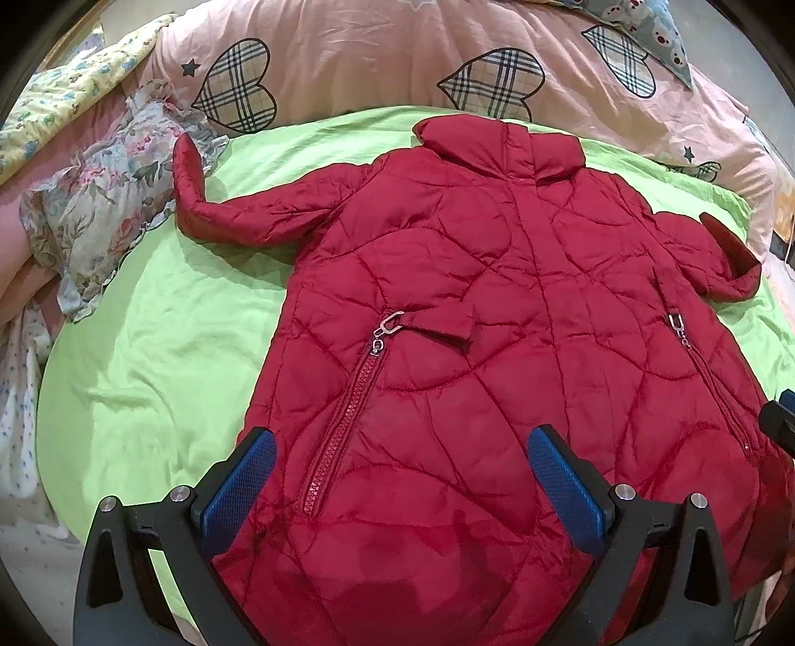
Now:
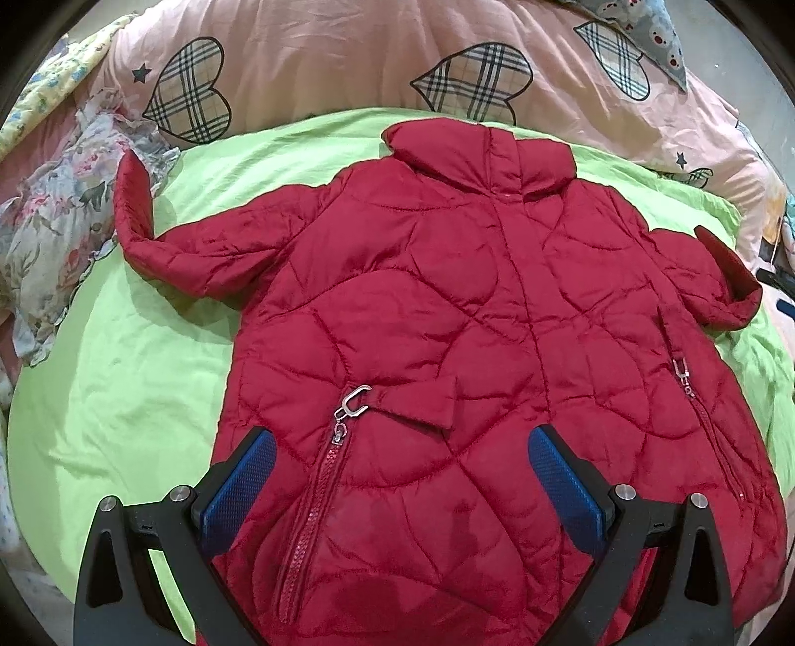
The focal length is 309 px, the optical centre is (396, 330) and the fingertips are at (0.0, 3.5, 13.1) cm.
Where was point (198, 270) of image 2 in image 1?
[261, 223]
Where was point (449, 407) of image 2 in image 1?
[469, 323]
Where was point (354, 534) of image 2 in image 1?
[383, 430]
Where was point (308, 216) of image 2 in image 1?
[355, 186]
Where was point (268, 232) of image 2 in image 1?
[321, 197]
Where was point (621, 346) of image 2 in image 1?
[619, 299]
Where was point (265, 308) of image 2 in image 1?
[318, 253]
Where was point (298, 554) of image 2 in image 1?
[332, 446]
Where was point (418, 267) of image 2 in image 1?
[444, 226]
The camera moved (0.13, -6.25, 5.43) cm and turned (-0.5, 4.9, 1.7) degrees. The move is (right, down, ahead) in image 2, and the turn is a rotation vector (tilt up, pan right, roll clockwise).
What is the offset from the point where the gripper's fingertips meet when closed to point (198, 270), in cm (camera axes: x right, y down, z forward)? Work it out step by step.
Same point in image 1: (261, 223)
Lens distortion: too large to triangulate
Estimated depth: about 24.0 cm
Right of the camera: about -18.5 cm
Down from the camera: about -5.6 cm
Offset = (right, down, depth) - fingertips = (-18.5, -5.6, 24.0) - (0.0, 3.5, 13.1) = (-18.5, -9.1, 10.9) cm
If I closed now, would that point be between the fingertips? no
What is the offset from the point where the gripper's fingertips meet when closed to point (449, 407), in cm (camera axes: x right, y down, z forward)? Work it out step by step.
Same point in image 1: (469, 323)
Lens distortion: small
Without the rotation = (469, 323) rotated by (0.5, -4.9, -1.7) degrees = (441, 319)
Parallax in y = 319 - 407 = -88 px
Pixels from centre = 319 - 330 = -11 px
Depth = (focal length * move down - pixels from centre * move ahead) / parallax = (309 * (-6.25) - (-11) * 5.43) / (-88) = (-1931.25 - (-59.73)) / (-88) = -1871.52 / (-88) = 21.3 cm
Right of the camera = (x - centre x) * depth / focal length = (449 - 396) * 21.3 / 309 = 3.7 cm
Down from the camera = (y - centre y) * depth / focal length = (407 - 330) * 21.3 / 309 = 5.3 cm
Offset = (right, down, depth) - fingertips = (3.7, 5.3, 21.3) - (0.0, 3.5, 13.1) = (3.7, 1.8, 8.2) cm
If I closed now, would that point be between the fingertips? no
